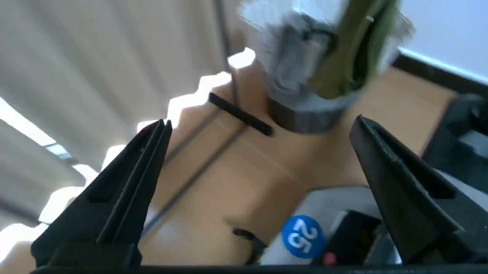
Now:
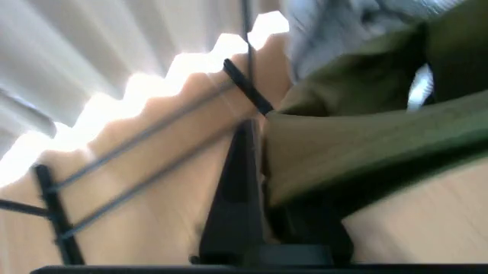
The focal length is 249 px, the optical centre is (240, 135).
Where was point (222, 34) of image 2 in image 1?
[202, 77]
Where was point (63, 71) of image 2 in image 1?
[91, 126]
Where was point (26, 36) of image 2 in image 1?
[68, 102]
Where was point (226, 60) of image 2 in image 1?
[210, 93]
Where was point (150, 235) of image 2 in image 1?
[191, 238]
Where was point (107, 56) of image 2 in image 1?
[122, 108]
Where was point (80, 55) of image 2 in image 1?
[105, 110]
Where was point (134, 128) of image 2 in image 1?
hidden
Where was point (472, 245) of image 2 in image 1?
hidden
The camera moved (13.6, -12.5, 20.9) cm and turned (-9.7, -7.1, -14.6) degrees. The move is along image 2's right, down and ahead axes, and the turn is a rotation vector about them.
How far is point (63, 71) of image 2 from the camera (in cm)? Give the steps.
Same point in image 1: (91, 126)
Lens distortion: small
Without the rotation = (91, 126) rotated by (9.7, 7.1, 14.6) degrees = (138, 53)
Disparity in x = 138 - 63 = 75 px
Pixels from centre = 138 - 240 = -102 px
Depth = (focal length * move right - pixels from centre * move ahead) / disparity = (249 * 13.6 - (-102) * 20.9) / 75 = (3386.4 - (-2131.8)) / 75 = 5518.2 / 75 = 73.6 cm
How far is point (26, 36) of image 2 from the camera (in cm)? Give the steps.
Same point in image 1: (68, 102)
Lens distortion: small
Without the rotation = (68, 102) rotated by (9.7, 7.1, 14.6) degrees = (121, 24)
Disparity in x = 121 - 26 = 95 px
Pixels from centre = 121 - 240 = -119 px
Depth = (focal length * move right - pixels from centre * move ahead) / disparity = (249 * 13.6 - (-119) * 20.9) / 95 = (3386.4 - (-2487.1)) / 95 = 5873.5 / 95 = 61.8 cm
